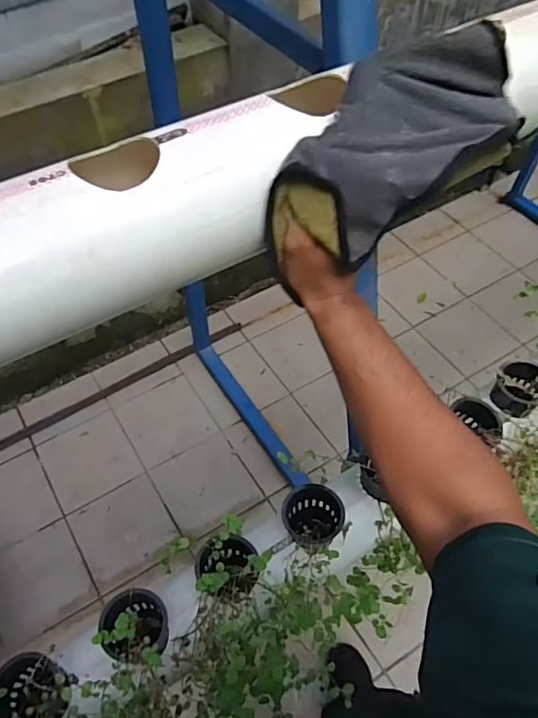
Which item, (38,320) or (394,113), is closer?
(38,320)

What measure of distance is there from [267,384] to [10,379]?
3.069 ft

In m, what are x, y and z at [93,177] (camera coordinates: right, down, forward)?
(-0.130, -0.131, 0.371)

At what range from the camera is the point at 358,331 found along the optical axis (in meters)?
0.416

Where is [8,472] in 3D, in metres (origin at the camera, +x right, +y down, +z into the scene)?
(-0.872, 0.380, 1.576)

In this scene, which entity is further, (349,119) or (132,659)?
(132,659)

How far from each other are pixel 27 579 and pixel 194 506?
1.796 feet

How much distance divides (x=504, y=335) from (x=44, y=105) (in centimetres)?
171.6

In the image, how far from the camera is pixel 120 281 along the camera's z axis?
0.360m

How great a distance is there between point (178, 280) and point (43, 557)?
4.614 feet

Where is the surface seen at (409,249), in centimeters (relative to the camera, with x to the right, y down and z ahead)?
(58.2, -44.7, 218.4)

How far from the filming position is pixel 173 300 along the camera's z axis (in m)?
2.021

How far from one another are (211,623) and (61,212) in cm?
45.3

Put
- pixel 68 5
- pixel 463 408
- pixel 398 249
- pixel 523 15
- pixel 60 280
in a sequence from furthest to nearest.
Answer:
pixel 398 249 > pixel 68 5 > pixel 463 408 > pixel 523 15 > pixel 60 280

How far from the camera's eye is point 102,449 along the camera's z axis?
5.418 feet

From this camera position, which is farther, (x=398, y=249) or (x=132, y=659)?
(x=398, y=249)

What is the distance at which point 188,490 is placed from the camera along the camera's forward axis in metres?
1.591

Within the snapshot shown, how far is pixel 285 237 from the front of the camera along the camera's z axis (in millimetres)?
393

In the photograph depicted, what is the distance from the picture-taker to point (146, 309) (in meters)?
1.991

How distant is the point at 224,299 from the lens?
213.7cm

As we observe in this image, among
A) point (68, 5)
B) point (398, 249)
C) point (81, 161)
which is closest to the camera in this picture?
point (81, 161)

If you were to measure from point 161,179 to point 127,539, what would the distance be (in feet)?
4.571

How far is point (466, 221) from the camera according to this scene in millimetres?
2340
